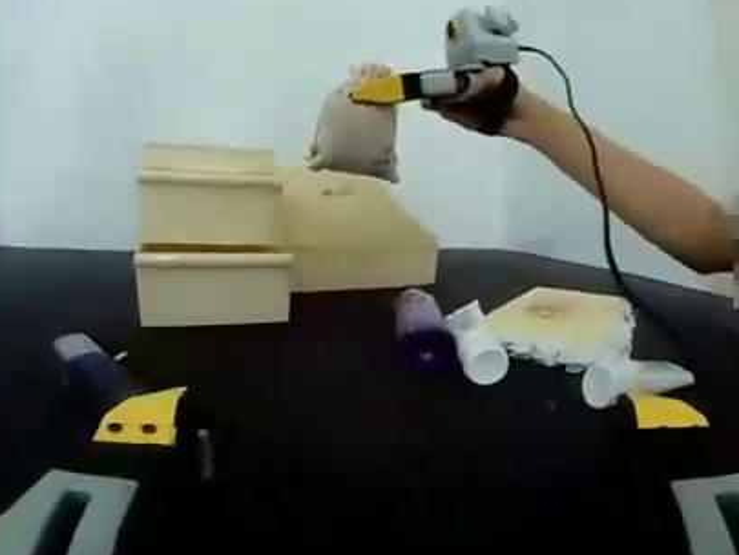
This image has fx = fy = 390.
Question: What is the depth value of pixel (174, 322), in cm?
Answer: Depth: 27.5 cm.

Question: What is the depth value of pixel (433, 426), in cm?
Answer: Depth: 18.5 cm.

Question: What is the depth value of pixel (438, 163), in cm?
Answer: Depth: 73.9 cm.

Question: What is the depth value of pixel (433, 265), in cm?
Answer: Depth: 48.3 cm.

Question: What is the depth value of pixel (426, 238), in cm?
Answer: Depth: 49.9 cm.

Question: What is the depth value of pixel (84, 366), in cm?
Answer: Depth: 15.2 cm.

